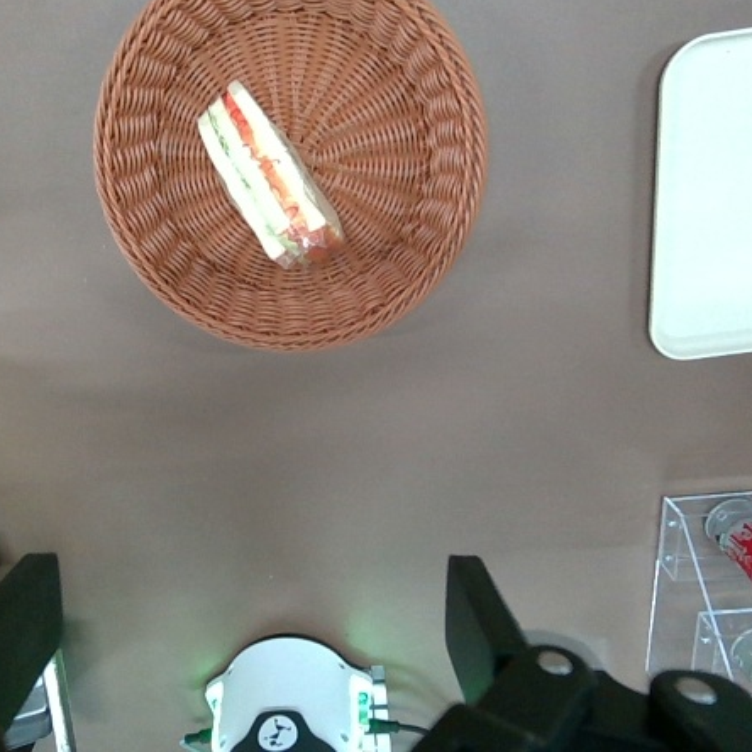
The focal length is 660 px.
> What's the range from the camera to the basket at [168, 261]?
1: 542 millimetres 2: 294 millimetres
1: 542 millimetres
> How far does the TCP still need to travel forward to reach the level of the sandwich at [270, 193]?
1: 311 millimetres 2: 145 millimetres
1: 311 millimetres
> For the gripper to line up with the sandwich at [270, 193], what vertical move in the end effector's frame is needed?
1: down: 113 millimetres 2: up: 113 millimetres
2: up: 113 millimetres
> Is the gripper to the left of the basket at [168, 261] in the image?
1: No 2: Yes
1: No
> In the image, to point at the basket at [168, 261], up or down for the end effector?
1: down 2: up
2: up
